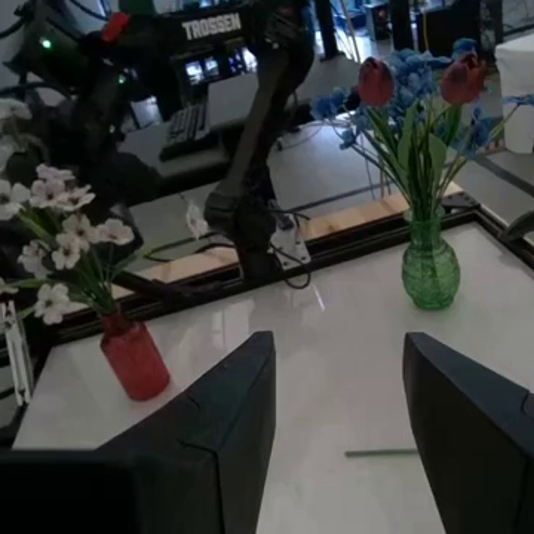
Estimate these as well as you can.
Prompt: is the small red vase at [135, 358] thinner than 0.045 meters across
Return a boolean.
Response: false

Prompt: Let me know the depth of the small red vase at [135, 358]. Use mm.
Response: The depth is 592 millimeters.

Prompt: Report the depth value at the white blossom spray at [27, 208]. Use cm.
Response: Estimated at 45.4 centimeters.

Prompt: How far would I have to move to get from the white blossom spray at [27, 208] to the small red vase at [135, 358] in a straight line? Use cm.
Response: Somewhere around 22.6 centimeters.

